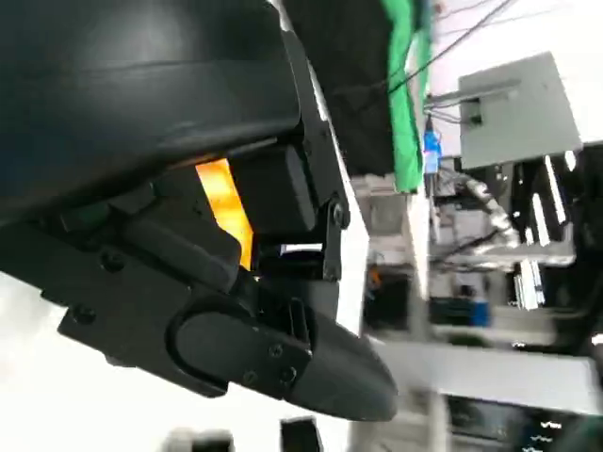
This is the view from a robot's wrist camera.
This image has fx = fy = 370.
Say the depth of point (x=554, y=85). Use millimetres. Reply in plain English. Point (x=554, y=85) appears at a camera distance of 1274mm.
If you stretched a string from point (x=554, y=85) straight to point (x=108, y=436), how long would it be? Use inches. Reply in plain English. As the crow flies, point (x=554, y=85) to point (x=108, y=436) is 61.8in.
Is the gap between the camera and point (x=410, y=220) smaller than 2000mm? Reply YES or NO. YES
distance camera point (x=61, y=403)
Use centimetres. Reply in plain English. From the lens, point (x=61, y=403) is about 19.5cm away.
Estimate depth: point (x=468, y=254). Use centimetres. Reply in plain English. Point (x=468, y=254) lies at roughly 233.1cm from the camera.
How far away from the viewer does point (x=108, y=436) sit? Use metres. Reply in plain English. The range from the camera to point (x=108, y=436) is 0.219m.
